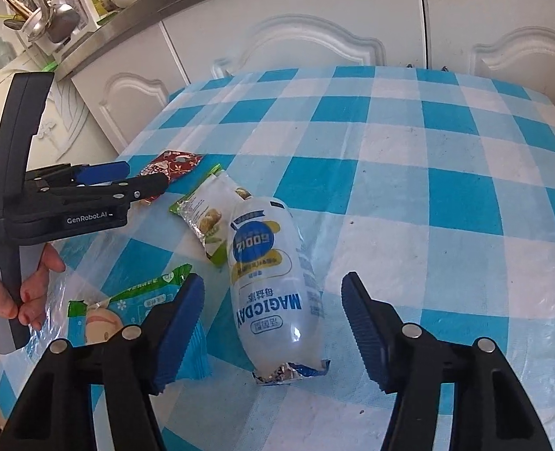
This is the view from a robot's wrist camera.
### Out of the surface at column 272, row 352 and the green-and-blue wrapper at column 115, row 310, which is closer in? Format: JSON
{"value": "surface at column 272, row 352"}

### Which is closer to the camera if you compare the white pouch at column 269, row 270 and the red packet at column 171, row 165? Format: JSON
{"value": "white pouch"}

### How distant is the red packet at column 171, row 165 from the white pouch at column 269, row 270? (in mm) Format: JSON
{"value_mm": 177}

